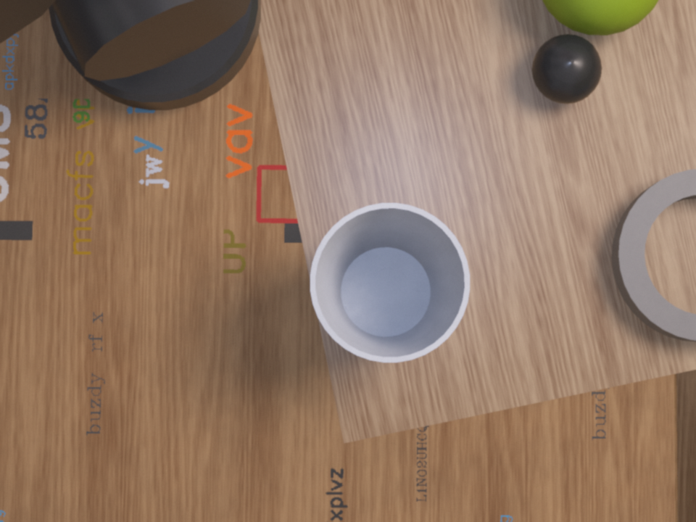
Q: How wide is the cup, for grasping purposes in cm?
A: 9.0
Q: Edge to edge, how wide is the ball in cm?
A: 4.3
